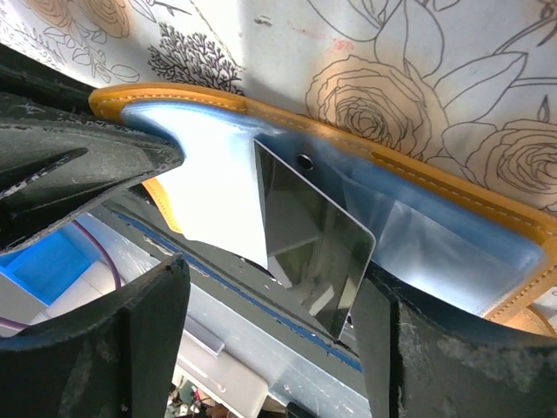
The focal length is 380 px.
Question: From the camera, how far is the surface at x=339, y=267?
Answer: The camera is 12.3 cm from the surface at x=339, y=267.

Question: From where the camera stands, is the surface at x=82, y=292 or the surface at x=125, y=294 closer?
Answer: Should be the surface at x=125, y=294.

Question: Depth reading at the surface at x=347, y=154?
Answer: 11.1 cm, roughly.

